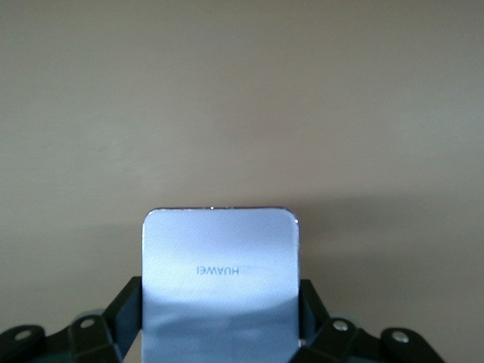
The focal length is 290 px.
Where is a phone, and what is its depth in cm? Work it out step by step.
Location: (221, 266)
Opposite edges: (142, 285), (299, 285)
Apparent size = 299 − 142 = 157 px
True size ≈ 7.3 cm
Distance = focal length × true size / apparent size = 290 × 7.3 / 157 = 13.5 cm
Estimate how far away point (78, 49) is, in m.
0.236
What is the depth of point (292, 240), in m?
0.137
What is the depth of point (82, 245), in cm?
23.7
